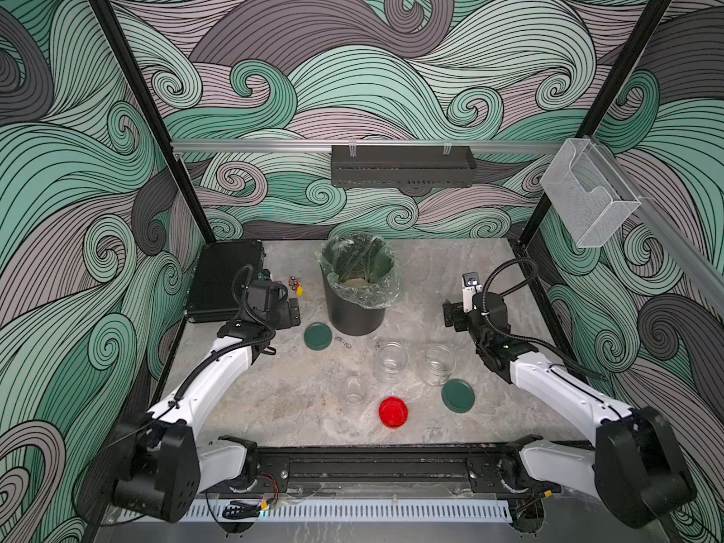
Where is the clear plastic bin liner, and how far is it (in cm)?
(362, 269), 100.9 cm
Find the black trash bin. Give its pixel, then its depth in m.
(350, 317), 0.953 m
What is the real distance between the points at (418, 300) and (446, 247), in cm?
27.6
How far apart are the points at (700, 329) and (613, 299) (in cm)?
22.2
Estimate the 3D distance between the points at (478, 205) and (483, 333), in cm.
64.6
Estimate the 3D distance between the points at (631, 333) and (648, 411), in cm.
47.6
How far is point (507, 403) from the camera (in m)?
0.855
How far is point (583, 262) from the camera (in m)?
0.971
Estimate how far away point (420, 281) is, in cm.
112.4
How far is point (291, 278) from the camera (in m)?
1.097
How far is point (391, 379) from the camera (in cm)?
87.0
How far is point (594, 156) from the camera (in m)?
0.884
